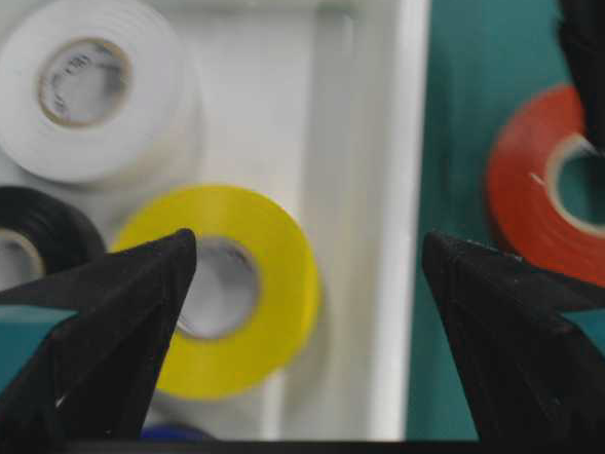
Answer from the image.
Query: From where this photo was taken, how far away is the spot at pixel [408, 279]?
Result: Its depth is about 19.7 centimeters.
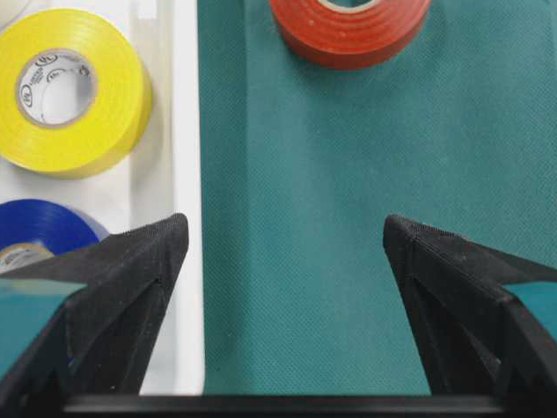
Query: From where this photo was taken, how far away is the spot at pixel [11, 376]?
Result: Its depth is about 8.1 centimeters.
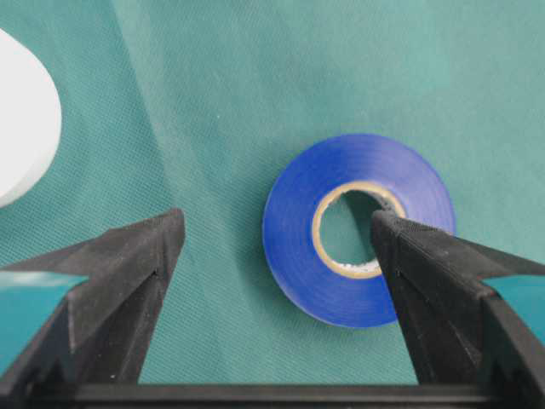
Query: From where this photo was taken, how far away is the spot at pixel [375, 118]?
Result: Its depth is about 23.0 centimeters.
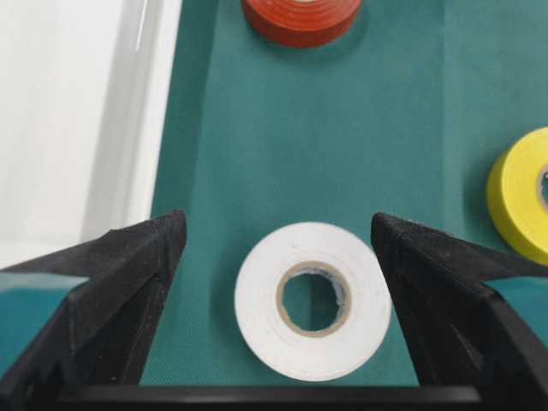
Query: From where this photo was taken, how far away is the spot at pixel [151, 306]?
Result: Its depth is about 14.0 centimeters.
